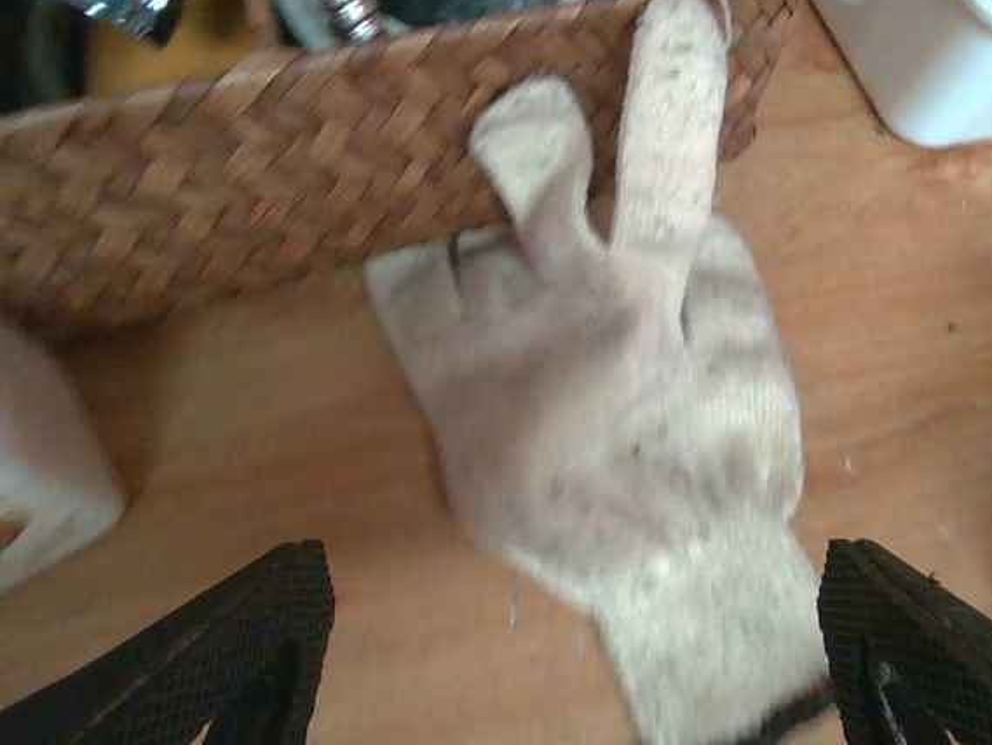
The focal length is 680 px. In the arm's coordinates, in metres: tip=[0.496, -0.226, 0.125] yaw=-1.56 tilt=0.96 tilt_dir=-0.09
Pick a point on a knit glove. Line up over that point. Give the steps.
Knit glove: at (602, 386)
Going straight down, the gripper lands at: (527, 640)
Offset right in the image ≈ 0.017 m
Offset up in the image ≈ 0.060 m
Image right, in the arm's axes = (cos(yaw), sin(yaw)) = (cos(-1.56), sin(-1.56)) = (0.011, -1.000)
Image up, in the arm's axes = (-sin(yaw), cos(yaw)) = (1.000, 0.011)
Move = offset right × image right + offset up × image up = 0.017 × (0.011, -1.000) + 0.060 × (1.000, 0.011) = (0.060, -0.016) m
Goal = tip + move = (0.496, -0.226) + (0.060, -0.016) = (0.556, -0.242) m
Length of the move = √(0.060² + (-0.016)²) = 0.062 m
Lined up before moving (within 0.02 m)? 0.062 ≥ 0.02, so no
